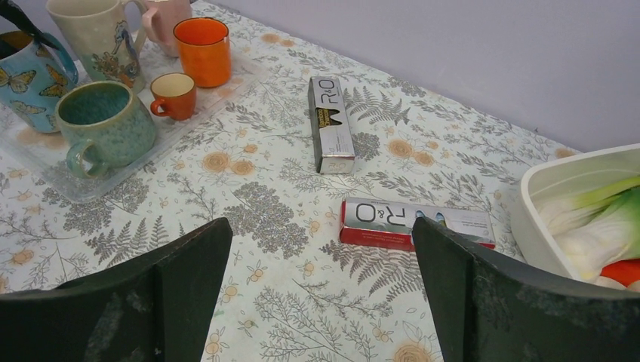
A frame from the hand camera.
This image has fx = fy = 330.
To hide the green mug, which half of the photo should you cover, the right or left?
[A] right [B] left
B
Measuring x from the photo's centre, increasing to the right, is the green mug's horizontal error negative or positive?
[A] negative [B] positive
A
